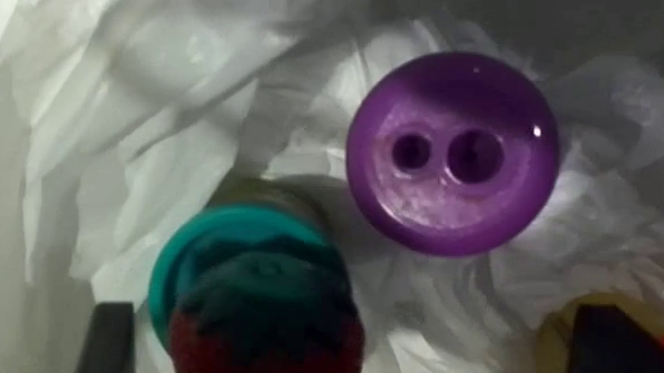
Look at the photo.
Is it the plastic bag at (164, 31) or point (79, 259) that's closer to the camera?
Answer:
The plastic bag at (164, 31)
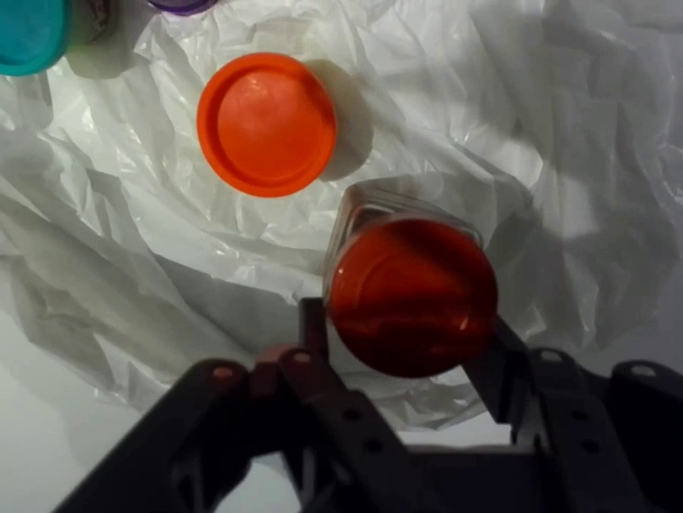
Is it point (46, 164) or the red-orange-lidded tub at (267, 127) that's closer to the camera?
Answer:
The red-orange-lidded tub at (267, 127)
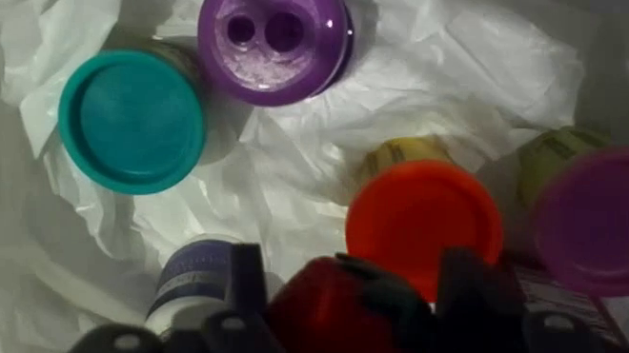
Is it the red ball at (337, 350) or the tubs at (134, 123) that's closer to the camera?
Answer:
The red ball
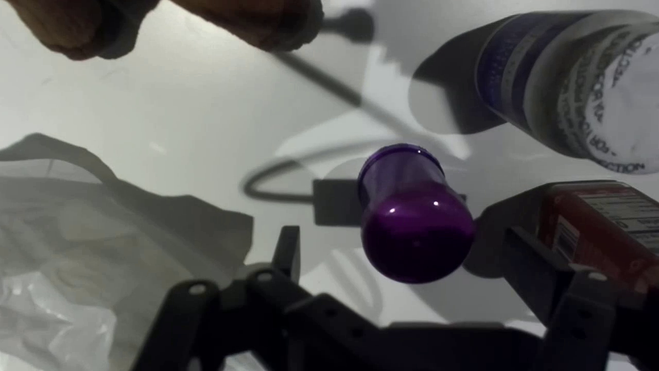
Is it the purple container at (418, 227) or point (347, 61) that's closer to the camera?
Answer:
The purple container at (418, 227)
